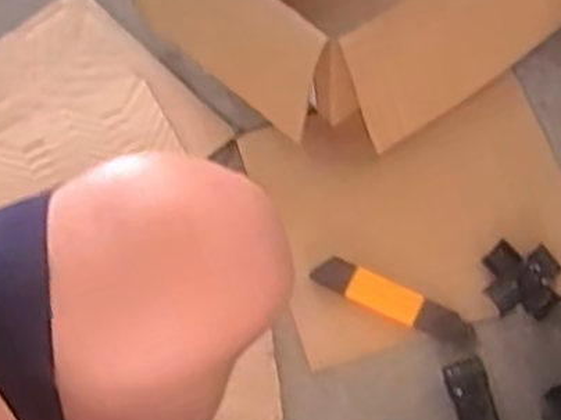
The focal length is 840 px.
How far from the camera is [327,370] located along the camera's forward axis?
748 mm

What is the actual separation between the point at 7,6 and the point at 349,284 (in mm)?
508

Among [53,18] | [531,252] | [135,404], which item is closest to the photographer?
[135,404]

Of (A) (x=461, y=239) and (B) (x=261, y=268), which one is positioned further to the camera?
(A) (x=461, y=239)

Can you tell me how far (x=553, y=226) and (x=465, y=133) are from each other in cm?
12.7

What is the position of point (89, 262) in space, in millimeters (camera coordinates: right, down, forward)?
(-78, 22, 350)

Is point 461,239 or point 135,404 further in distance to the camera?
point 461,239

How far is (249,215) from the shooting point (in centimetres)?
37.0

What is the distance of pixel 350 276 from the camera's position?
0.77 metres

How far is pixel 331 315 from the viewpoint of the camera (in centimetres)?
76.3

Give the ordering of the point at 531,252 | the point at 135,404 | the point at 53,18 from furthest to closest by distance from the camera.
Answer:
the point at 53,18
the point at 531,252
the point at 135,404

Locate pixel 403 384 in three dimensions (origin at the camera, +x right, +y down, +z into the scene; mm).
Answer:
(108, 154, 729)

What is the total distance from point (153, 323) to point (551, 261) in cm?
50.9

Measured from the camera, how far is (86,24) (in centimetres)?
90.7

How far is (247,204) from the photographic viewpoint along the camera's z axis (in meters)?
0.37

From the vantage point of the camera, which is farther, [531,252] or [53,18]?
[53,18]

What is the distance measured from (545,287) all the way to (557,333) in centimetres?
4.3

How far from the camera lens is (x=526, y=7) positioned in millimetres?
826

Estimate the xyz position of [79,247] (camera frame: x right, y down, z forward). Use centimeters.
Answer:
(-8.2, 1.6, 35.2)

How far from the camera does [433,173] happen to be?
812mm

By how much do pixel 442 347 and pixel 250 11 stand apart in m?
0.35

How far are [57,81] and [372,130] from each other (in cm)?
33.6

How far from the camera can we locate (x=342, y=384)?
2.429 feet
